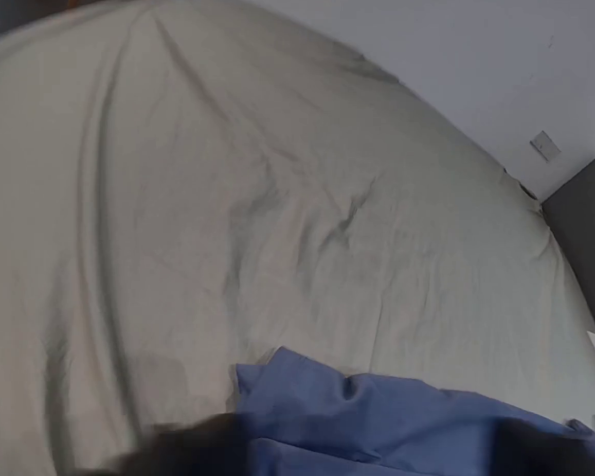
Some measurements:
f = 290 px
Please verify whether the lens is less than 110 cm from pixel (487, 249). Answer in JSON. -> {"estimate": true}
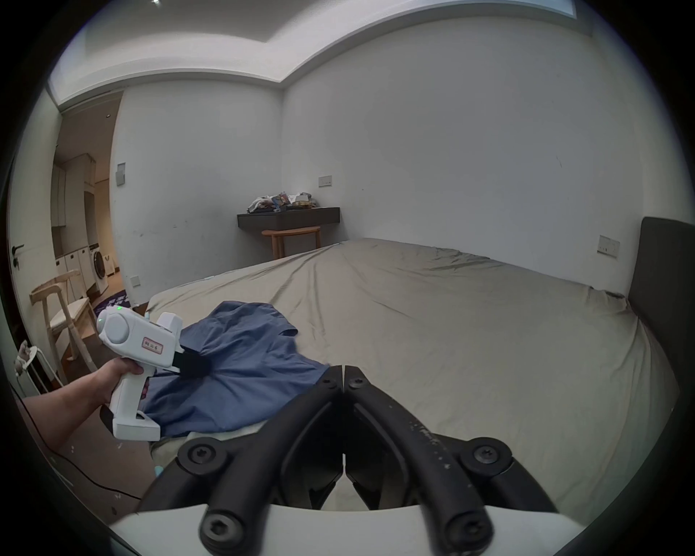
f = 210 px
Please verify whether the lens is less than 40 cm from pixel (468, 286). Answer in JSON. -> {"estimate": false}
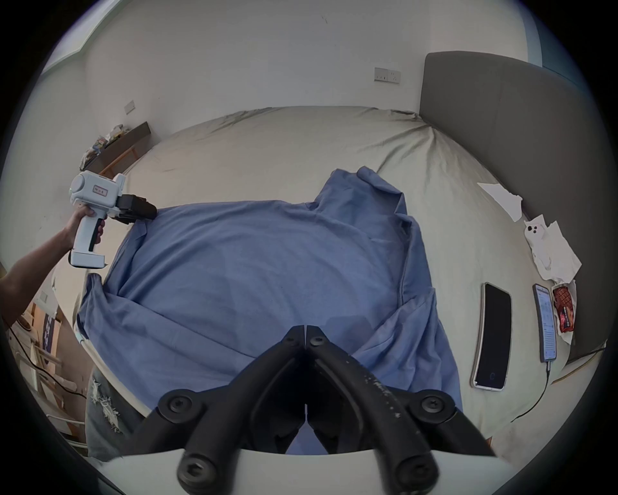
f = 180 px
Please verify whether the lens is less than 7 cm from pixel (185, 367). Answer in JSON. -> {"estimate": false}
